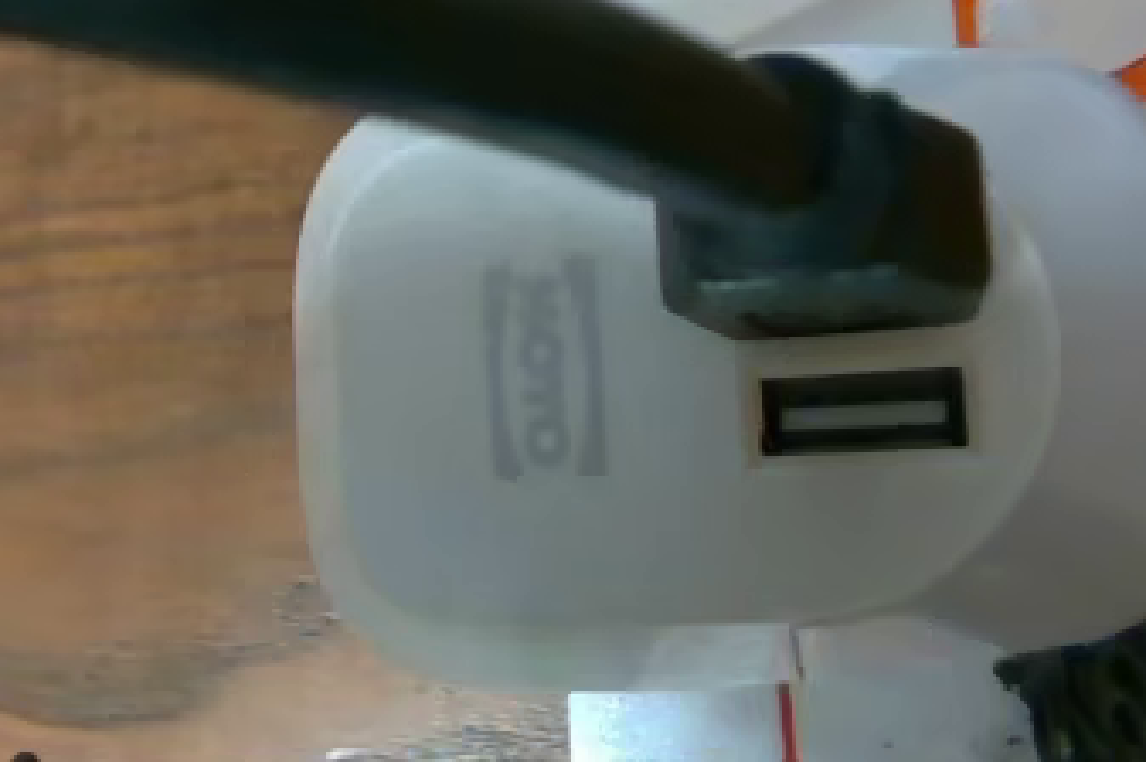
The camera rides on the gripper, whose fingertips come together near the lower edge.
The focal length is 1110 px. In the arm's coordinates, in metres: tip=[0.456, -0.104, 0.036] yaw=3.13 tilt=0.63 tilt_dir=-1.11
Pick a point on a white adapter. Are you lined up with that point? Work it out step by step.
White adapter: at (624, 494)
Going straight down, the gripper lands at: (567, 642)
Gap right in the image ≈ 0.018 m
Gap up in the image ≈ 0.020 m
Image right, in the arm's axes = (cos(yaw), sin(yaw)) = (cos(3.13), sin(3.13)) = (-1.000, 0.012)
Image up, in the arm's axes = (-sin(yaw), cos(yaw)) = (-0.012, -1.000)
Move = gap right · image right + gap up · image up = 0.018 · (-1.000, 0.012) + 0.020 · (-0.012, -1.000) = (-0.018, -0.020) m
Target = tip + move = (0.456, -0.104) + (-0.018, -0.020) = (0.438, -0.124) m
Length of the move = √((-0.018)² + (-0.020)²) = 0.027 m
Lined up (within 0.02 m)? 0.027 ≥ 0.02, so no
